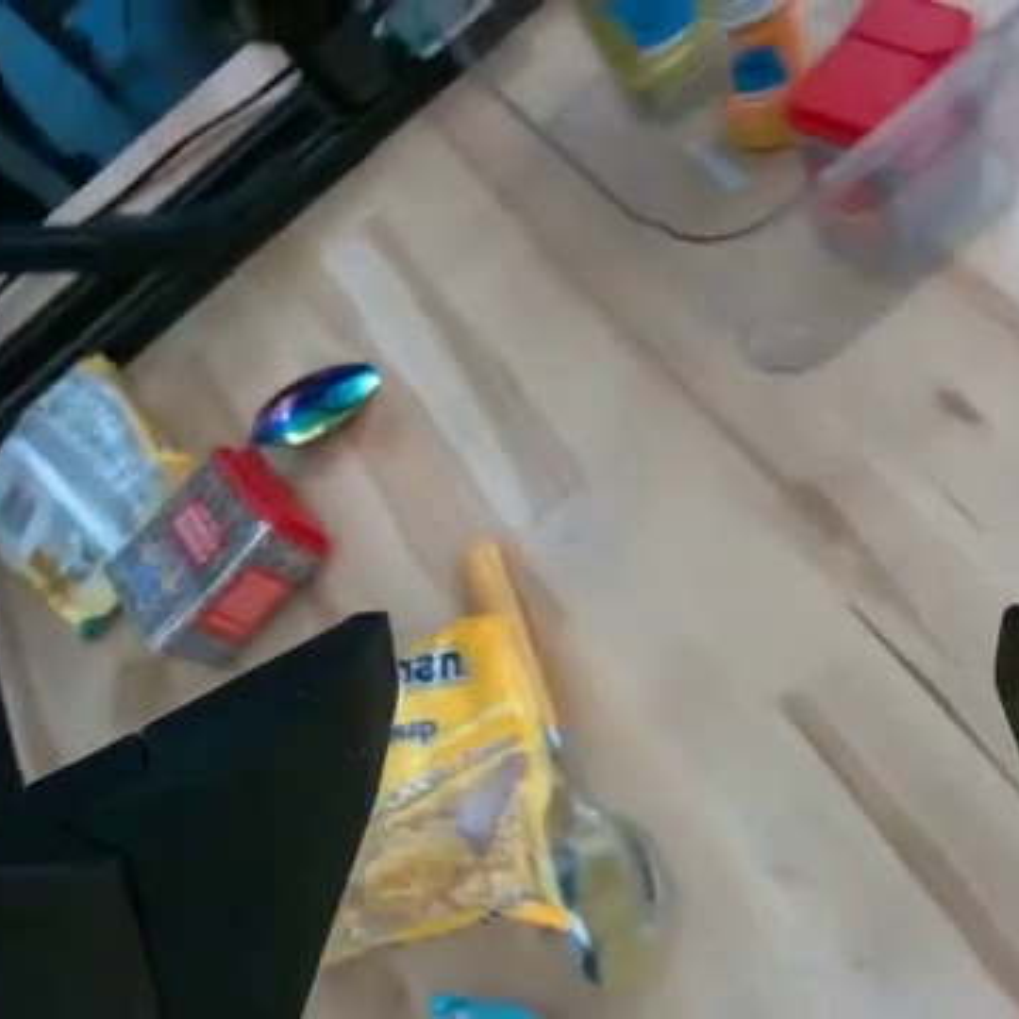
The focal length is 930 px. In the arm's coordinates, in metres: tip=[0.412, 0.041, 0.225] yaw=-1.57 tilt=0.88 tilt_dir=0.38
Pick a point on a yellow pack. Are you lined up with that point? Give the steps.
Yellow pack: at (457, 853)
Spot straight below the gripper: (955, 834)
Error right in the image ~ -0.161 m
Error up in the image ~ -0.005 m
Image right, in the arm's axes = (cos(yaw), sin(yaw)) = (cos(-1.57), sin(-1.57)) = (0.001, -1.000)
Image up, in the arm's axes = (-sin(yaw), cos(yaw)) = (1.000, 0.001)
Move = error right * image right + error up * image up = -0.161 * (0.001, -1.000) + (-0.005) * (1.000, 0.001) = (-0.005, 0.161) m
Goal = tip + move = (0.412, 0.041) + (-0.005, 0.161) = (0.407, 0.202) m
Length of the move = sqrt((-0.005)**2 + 0.161**2) = 0.161 m
Lined up (within 0.02 m)? 0.161 >= 0.02, so no
